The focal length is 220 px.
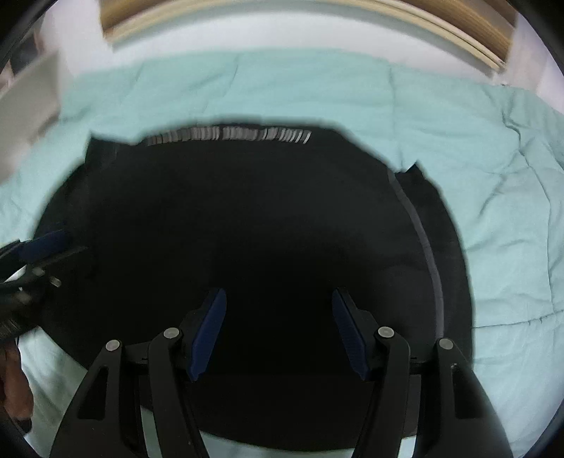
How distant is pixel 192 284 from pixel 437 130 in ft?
1.331

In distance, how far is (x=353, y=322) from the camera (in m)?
0.085

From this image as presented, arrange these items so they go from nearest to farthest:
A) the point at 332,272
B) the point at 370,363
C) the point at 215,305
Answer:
the point at 370,363 < the point at 215,305 < the point at 332,272

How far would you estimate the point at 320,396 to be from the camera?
0.342 feet

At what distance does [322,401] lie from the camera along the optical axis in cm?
10.3

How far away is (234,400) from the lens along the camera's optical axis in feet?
0.338

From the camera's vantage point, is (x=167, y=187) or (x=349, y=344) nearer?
(x=349, y=344)

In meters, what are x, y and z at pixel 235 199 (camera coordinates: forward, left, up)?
(0.164, 0.034, 0.026)

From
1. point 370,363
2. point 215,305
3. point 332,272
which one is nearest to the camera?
point 370,363

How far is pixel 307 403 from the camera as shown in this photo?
4.03 inches

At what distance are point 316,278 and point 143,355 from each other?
0.110 meters

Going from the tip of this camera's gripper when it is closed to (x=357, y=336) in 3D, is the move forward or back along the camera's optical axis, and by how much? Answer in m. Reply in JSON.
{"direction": "back", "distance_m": 0.052}

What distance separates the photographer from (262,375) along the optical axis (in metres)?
0.112

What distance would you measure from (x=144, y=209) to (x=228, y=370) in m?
0.146

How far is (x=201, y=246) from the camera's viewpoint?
0.149 meters

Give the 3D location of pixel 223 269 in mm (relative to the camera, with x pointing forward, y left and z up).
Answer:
(141, 38, -24)

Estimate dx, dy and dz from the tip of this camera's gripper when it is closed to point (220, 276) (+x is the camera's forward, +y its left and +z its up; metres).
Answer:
(0.010, 0.040, 0.008)

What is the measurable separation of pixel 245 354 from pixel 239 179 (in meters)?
0.131

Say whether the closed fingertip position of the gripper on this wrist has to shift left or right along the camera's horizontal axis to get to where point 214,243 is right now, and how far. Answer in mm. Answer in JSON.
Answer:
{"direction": "left", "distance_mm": 47}

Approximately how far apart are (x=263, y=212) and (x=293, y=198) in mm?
26

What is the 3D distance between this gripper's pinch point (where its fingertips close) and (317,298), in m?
0.024

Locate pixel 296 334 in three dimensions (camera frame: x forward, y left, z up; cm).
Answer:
(12.3, -1.1, -6.2)

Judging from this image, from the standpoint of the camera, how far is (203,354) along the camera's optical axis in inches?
2.91

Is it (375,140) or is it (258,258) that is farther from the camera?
(375,140)

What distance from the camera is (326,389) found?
4.19 inches

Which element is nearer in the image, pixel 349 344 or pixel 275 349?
pixel 349 344

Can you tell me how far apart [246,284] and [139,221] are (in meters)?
0.111
